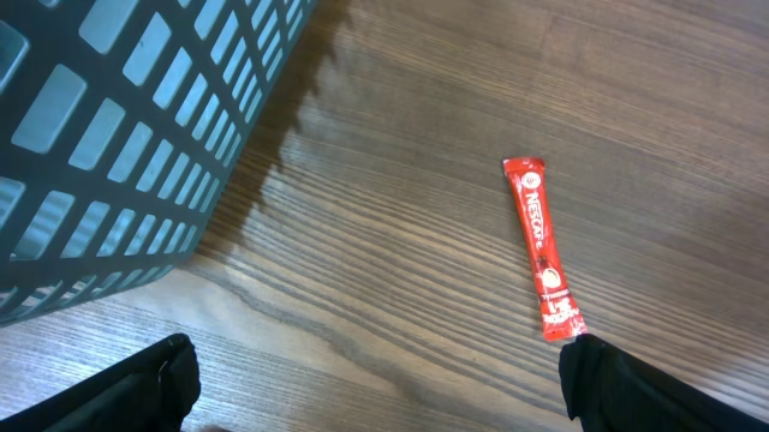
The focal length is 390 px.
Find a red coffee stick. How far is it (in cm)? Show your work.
Position in the image: (565, 325)
Edges: (522, 159), (566, 337)
Size in the image = √((566 − 522)² + (337 − 159)²) = 183 px
Physical size ≈ 15.2 cm
Depth = focal length × physical size / size in the image = 390 × 15.2 / 183 = 32.4 cm
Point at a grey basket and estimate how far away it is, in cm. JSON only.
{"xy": [137, 77], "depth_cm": 14.9}
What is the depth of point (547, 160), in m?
0.342
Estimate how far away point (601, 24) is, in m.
0.365
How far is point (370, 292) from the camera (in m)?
0.318
